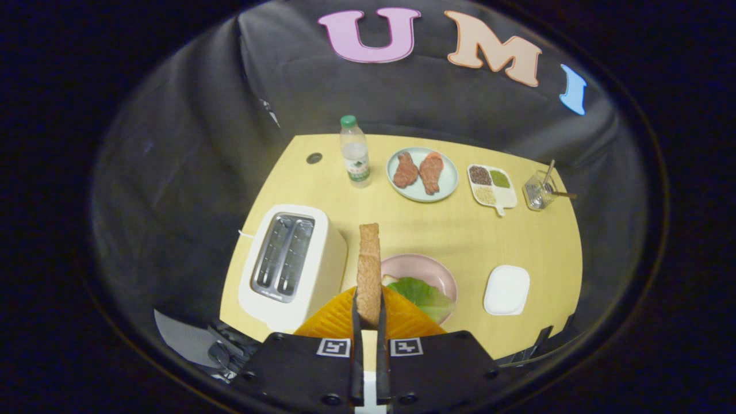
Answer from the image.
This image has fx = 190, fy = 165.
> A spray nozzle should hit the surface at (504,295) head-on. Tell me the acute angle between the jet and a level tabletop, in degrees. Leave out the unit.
87
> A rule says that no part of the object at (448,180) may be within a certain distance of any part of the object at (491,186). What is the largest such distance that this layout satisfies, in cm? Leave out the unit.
4.4
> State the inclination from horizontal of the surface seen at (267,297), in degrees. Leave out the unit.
15
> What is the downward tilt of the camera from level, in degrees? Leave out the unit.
59
